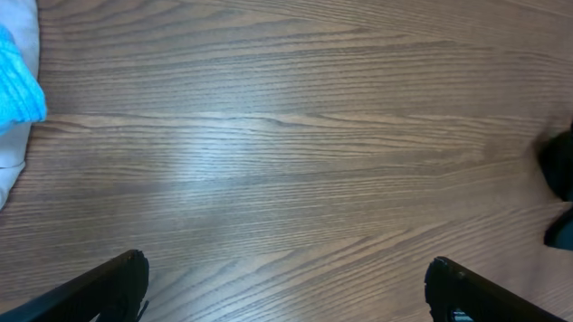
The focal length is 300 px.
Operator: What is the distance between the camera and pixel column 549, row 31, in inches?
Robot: It's 22.5 in away.
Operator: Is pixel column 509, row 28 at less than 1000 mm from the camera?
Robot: yes
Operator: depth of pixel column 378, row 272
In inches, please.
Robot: I'd say 15.7 in.
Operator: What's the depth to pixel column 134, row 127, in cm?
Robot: Somewhere near 29.3 cm.
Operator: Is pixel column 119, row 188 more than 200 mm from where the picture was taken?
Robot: yes
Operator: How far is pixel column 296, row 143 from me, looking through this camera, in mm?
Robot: 358 mm or so.
